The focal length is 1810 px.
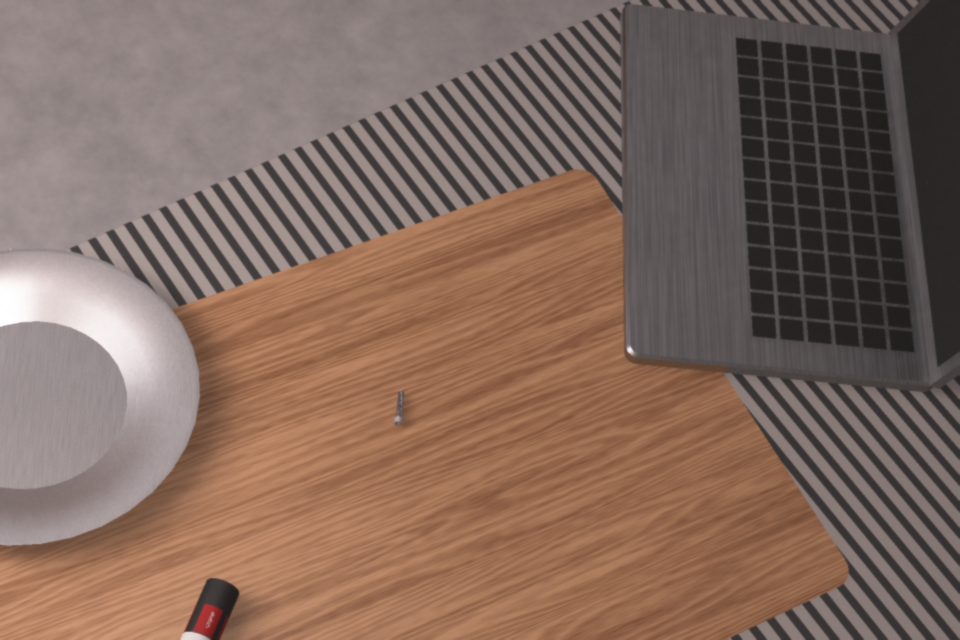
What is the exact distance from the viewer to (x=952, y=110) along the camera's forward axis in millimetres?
1266

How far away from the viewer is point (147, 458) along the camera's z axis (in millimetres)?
1098

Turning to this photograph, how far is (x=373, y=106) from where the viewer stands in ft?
7.414

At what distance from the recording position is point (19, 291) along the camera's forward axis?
1.153 metres

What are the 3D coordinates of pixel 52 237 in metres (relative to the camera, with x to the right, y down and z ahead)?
(-0.495, -0.096, 2.095)

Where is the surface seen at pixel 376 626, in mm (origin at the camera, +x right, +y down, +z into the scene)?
(-62, 182, 1075)

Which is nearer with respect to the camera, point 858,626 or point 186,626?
point 186,626

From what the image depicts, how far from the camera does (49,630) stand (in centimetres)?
104.7

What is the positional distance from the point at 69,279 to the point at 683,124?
0.447 meters

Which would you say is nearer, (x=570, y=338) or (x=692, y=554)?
(x=692, y=554)

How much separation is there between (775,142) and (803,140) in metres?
0.021

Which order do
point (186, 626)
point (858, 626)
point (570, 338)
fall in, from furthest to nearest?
1. point (570, 338)
2. point (858, 626)
3. point (186, 626)

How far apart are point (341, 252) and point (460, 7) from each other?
3.971ft

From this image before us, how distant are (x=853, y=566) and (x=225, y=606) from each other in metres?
0.393

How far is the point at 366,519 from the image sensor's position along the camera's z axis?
3.646ft

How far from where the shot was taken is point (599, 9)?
2.397 meters

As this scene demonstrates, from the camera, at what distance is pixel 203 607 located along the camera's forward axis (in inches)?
41.16

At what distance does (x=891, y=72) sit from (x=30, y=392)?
67.0 centimetres

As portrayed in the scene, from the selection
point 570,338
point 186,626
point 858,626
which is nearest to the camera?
point 186,626

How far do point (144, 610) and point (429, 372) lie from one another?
0.241 meters

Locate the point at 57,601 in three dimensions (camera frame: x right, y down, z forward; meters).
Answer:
(-0.247, 0.165, 1.057)

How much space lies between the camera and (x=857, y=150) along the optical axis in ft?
4.281
